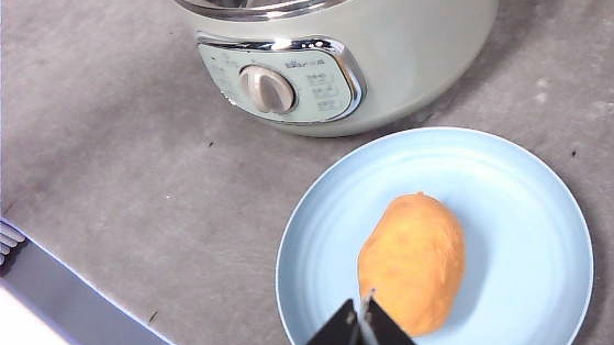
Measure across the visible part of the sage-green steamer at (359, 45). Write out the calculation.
Actual span ≈ 20.9 cm
Opposite edges: (198, 45), (482, 45)
Span in the image = 482 − 198 = 284 px
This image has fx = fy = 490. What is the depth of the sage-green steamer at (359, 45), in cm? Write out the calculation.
Distance from the camera = focal length × actual span ÷ span in the image = 490 × 20.9 ÷ 284 = 36.1 cm
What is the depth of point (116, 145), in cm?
48.7
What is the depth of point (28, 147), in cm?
52.3
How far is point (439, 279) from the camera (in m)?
0.29
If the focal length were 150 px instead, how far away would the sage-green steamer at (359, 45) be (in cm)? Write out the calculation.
Distance from the camera = focal length × actual span ÷ span in the image = 150 × 20.9 ÷ 284 = 11.0 cm
